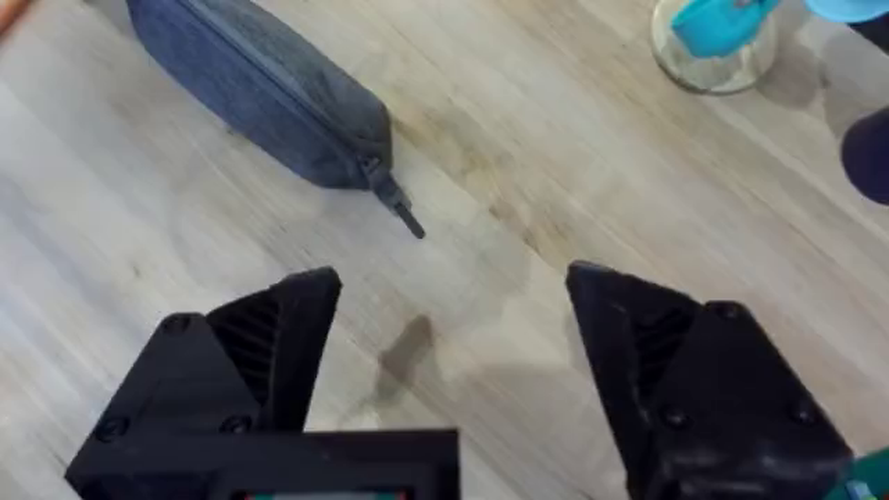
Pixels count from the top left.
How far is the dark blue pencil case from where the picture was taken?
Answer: Depth: 312 millimeters.
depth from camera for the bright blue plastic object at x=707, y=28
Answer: 330 millimeters or so.
